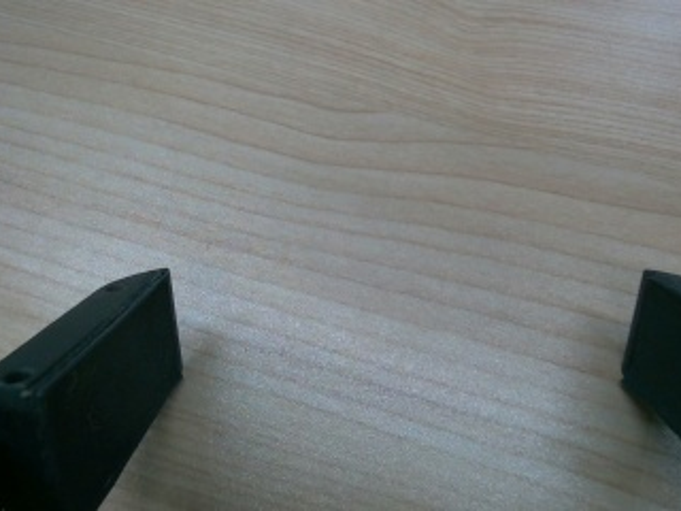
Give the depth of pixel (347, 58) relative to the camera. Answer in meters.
0.139 meters
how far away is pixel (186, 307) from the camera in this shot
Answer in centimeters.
10.9 centimeters
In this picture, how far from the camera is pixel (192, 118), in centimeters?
13.2 centimeters
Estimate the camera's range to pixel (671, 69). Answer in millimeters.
132 millimeters
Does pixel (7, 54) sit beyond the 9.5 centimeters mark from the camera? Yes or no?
yes
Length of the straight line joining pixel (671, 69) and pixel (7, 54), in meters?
0.201 meters
